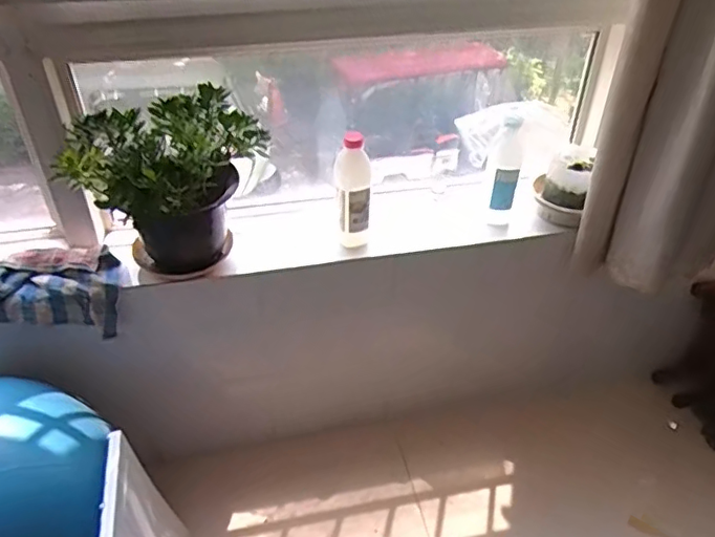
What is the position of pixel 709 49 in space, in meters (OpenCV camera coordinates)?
(0.595, -0.370, 1.017)

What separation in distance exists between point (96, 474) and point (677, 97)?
1.288m

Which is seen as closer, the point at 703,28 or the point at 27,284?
the point at 703,28

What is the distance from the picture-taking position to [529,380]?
1.720 m

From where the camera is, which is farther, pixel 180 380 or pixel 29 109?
pixel 180 380

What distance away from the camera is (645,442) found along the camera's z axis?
5.193ft

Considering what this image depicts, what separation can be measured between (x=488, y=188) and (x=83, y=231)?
0.895m

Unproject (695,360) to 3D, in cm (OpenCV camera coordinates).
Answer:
(91.2, 24.7, 161.9)

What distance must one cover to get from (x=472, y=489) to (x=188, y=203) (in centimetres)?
96.6

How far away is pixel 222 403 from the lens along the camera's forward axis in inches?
61.16

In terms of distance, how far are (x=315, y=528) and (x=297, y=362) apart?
1.317 feet

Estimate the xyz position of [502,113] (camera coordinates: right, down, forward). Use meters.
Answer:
(0.308, -0.328, 1.275)

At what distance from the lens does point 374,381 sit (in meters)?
1.659

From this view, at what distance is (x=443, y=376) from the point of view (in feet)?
5.602

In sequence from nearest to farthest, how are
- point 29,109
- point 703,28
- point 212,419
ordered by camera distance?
point 703,28
point 29,109
point 212,419

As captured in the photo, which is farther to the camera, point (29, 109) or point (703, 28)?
point (29, 109)

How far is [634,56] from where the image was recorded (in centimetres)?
107.7

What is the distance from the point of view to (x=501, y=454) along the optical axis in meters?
1.554

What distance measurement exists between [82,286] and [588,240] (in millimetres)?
1074

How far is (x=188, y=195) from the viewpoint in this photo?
1063 mm

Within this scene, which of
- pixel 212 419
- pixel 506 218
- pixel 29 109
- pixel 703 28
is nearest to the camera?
pixel 703 28

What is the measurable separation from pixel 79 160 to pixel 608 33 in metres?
1.110

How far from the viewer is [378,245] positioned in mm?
1348
